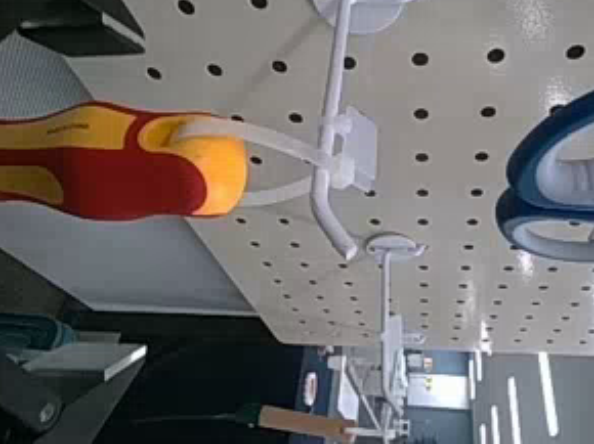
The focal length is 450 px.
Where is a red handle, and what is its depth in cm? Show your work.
Pixel: (91, 162)
Endpoints: (113, 105), (113, 219)
Apparent size = 219 - 105 = 114 px
Physical size ≈ 2.9 cm
Distance from the camera = focal length × physical size / apparent size = 450 × 2.9 / 114 = 11.4 cm
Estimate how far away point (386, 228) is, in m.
0.277
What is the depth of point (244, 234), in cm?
30.0
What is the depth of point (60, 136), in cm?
10.6
